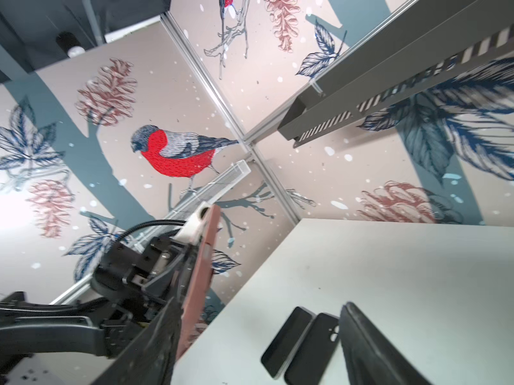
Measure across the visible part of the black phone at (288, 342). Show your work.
Physical size ≈ 5.8 cm
Endpoints: (276, 334), (296, 348)
Size in pixels = √((296 - 276)² + (348 - 334)²) = 24 px
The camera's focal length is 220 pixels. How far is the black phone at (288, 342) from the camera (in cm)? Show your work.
Depth = focal length × physical size / size in pixels = 220 × 5.8 / 24 = 53.2 cm
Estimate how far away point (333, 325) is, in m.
0.465
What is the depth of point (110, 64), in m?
0.751
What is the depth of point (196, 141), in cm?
85.8
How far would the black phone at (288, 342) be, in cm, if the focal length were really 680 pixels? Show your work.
Depth = focal length × physical size / size in pixels = 680 × 5.8 / 24 = 164.3 cm
